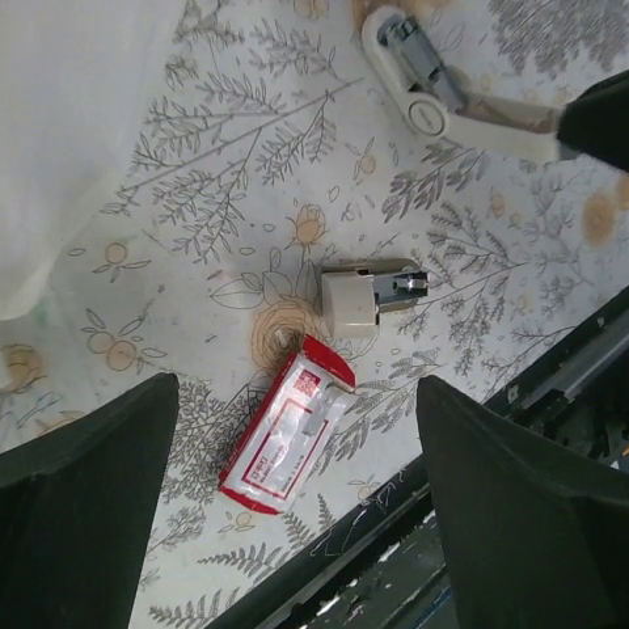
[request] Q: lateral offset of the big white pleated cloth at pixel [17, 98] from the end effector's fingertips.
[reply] Left: 0.085 m.
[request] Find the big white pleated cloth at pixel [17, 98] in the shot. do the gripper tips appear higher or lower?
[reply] Lower.
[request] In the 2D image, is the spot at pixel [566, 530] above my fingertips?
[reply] No.
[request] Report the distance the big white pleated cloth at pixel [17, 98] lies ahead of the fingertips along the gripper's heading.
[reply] About 0.070 m.
